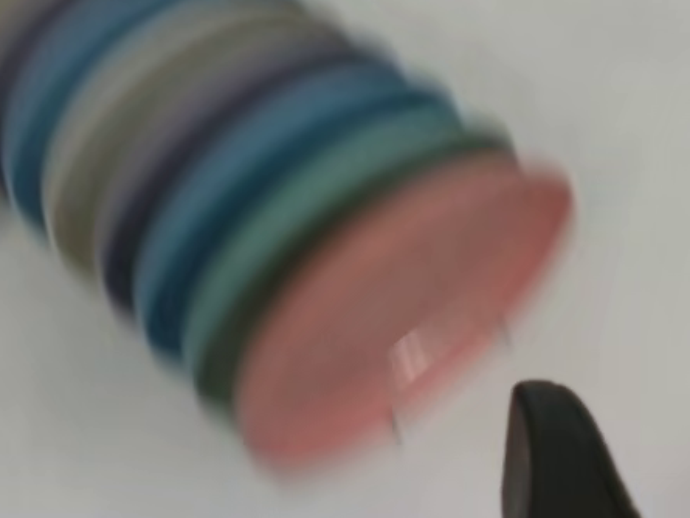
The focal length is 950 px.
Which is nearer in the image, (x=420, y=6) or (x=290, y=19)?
(x=290, y=19)

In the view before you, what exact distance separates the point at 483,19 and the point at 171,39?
0.859 feet

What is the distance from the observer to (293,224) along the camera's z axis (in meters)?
0.373

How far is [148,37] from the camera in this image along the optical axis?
1.379 ft

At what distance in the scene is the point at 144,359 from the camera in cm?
57.4

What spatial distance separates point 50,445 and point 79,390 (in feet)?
0.119

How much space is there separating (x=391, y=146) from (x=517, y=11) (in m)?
0.271

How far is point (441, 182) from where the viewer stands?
0.375 m

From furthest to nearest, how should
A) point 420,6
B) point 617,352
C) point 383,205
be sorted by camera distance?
point 420,6 → point 617,352 → point 383,205

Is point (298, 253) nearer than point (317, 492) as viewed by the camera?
Yes

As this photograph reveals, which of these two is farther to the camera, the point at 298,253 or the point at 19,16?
the point at 19,16

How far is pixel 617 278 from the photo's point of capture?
54.2 cm

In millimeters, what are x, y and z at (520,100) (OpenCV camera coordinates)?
(108, -98, 591)

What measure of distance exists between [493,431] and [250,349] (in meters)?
0.190

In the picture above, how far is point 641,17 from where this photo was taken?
1.948 feet

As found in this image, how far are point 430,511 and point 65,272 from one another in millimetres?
272

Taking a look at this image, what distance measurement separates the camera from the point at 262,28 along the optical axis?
42.6 cm

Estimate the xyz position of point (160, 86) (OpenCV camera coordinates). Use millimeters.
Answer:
(-80, -75, 409)

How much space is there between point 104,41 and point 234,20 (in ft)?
0.195

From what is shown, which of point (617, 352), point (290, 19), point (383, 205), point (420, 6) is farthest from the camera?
point (420, 6)

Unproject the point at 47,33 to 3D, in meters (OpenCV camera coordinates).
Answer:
(-0.139, -0.105, 0.437)

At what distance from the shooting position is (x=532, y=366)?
533mm

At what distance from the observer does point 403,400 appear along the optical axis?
514 millimetres
